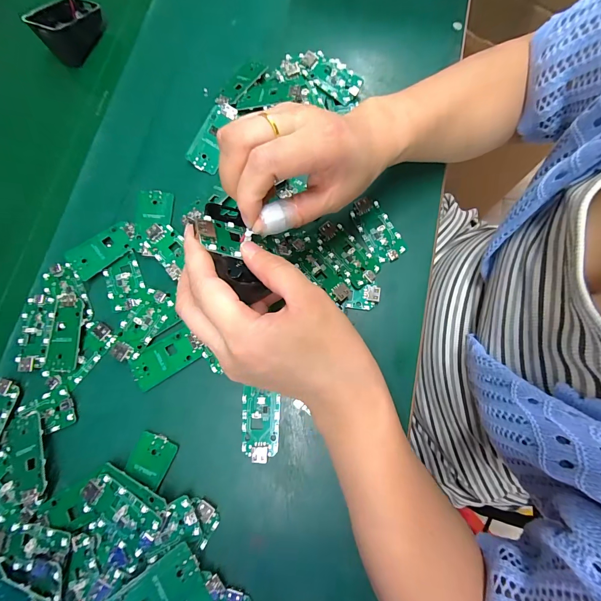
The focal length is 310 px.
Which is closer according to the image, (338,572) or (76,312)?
(338,572)

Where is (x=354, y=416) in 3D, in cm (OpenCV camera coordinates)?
(3.0, 6.3, 17.1)

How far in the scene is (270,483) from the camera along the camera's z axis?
24.5cm

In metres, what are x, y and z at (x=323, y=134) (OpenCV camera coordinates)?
(0.013, -0.089, 0.168)

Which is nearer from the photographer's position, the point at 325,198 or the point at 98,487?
the point at 325,198

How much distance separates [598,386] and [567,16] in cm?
26.1

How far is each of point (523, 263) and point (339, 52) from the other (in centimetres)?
29.0

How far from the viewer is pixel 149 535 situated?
22.4 cm

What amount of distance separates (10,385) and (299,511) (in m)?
0.256

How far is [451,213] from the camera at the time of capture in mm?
413

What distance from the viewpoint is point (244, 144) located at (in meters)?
0.162

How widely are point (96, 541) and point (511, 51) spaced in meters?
0.515

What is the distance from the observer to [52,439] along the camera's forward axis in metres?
0.255

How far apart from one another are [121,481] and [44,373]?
0.370 feet

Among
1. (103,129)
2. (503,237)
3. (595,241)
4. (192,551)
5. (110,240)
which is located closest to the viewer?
(595,241)

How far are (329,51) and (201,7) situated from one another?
0.155 metres

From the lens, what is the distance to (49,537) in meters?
0.233

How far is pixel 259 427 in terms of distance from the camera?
0.254m

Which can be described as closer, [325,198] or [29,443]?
[325,198]

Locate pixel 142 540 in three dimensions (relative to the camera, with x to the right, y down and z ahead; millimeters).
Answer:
(-112, 170, 225)

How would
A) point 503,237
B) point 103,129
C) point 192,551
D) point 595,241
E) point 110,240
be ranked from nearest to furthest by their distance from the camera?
point 595,241 → point 192,551 → point 503,237 → point 110,240 → point 103,129

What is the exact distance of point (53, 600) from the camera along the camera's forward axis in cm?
22.1

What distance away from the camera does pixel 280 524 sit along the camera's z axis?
243mm
